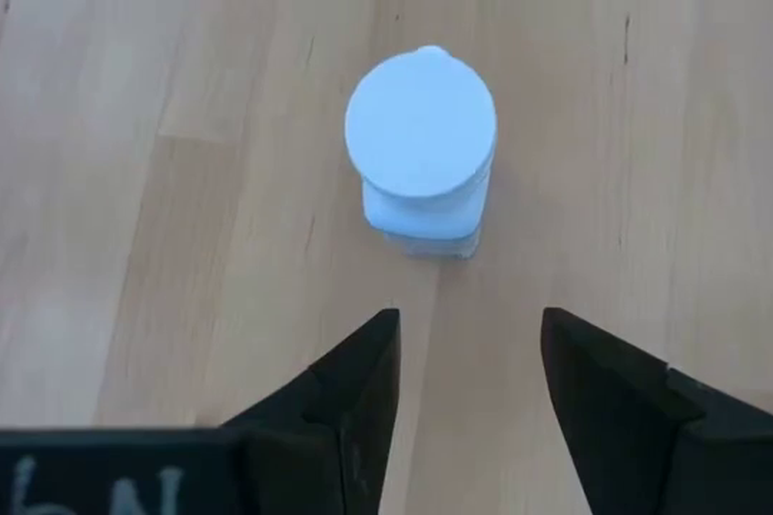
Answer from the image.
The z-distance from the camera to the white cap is 4.6 inches.
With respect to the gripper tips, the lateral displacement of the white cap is 0.5 inches left.
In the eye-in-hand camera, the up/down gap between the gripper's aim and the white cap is 1.9 inches up.
